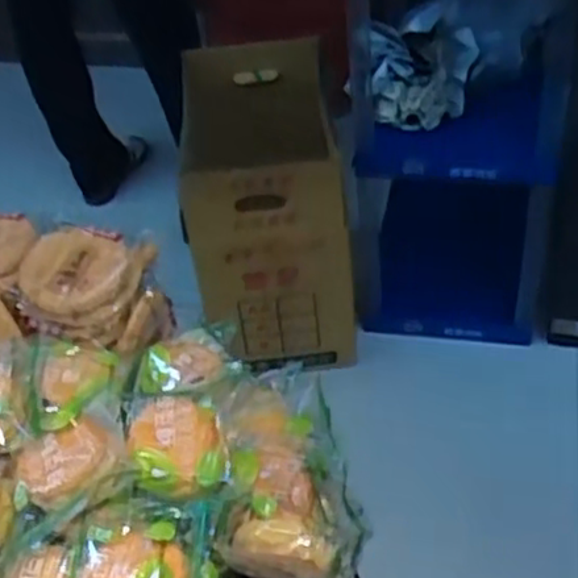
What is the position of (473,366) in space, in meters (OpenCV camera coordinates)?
(0.384, 0.162, 1.793)

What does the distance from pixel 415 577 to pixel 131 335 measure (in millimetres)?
1511

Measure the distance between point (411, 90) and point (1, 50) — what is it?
1.626 meters

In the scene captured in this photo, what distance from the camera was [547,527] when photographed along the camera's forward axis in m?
1.925

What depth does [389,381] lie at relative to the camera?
1.801 meters

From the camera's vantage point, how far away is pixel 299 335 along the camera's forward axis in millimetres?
1739

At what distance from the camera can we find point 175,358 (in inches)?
20.78

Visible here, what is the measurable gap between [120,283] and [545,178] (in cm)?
102.7

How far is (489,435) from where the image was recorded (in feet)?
6.093

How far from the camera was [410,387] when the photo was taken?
181.0 cm

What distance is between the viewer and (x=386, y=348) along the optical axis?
1780mm

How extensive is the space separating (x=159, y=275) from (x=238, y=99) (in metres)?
0.801

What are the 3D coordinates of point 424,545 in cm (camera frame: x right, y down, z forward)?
(30.6, 57.9, 193.4)

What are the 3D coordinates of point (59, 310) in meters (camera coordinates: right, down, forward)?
(-0.150, 0.014, 0.575)

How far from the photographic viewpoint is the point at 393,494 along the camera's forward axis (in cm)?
189.9

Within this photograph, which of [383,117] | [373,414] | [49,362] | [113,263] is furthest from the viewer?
[373,414]

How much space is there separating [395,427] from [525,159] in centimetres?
67.3

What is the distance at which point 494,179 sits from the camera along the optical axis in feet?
4.906

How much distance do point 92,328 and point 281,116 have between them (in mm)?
1302

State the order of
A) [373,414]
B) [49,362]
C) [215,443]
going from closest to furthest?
[215,443], [49,362], [373,414]

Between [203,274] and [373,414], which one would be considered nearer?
[203,274]

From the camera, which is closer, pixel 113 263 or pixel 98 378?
pixel 98 378
